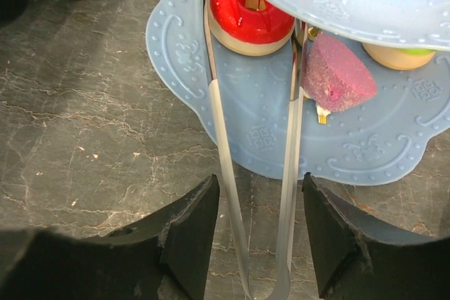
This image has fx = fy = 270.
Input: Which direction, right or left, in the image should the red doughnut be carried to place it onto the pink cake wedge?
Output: right
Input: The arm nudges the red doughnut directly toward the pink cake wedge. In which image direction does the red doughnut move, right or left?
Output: right
